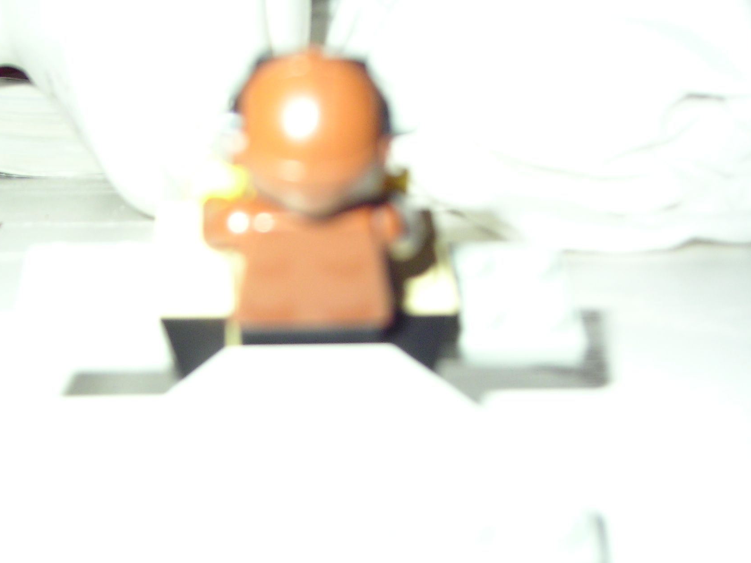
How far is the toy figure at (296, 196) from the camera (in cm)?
9.6
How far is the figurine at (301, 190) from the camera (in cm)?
9.6
